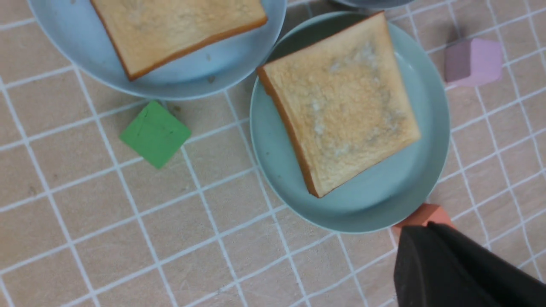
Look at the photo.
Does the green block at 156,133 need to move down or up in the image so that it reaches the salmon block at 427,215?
down
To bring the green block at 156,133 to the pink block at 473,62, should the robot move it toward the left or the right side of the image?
right
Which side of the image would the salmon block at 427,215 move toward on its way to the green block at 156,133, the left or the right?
left
